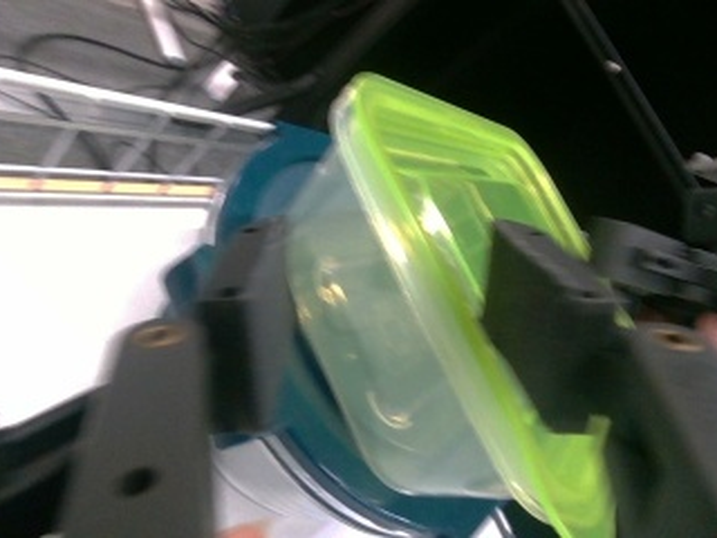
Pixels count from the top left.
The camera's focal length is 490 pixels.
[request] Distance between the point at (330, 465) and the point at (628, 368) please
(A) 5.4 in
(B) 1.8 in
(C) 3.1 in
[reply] C
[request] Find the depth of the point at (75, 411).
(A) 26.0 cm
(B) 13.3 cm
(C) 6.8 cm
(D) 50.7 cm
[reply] C
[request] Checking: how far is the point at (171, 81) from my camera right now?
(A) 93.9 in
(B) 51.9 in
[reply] B
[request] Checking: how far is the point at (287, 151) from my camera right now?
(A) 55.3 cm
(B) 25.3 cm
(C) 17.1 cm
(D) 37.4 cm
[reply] C
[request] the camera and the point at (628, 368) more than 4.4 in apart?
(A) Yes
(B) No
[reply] B
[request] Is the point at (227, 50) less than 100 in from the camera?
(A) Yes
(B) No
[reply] A
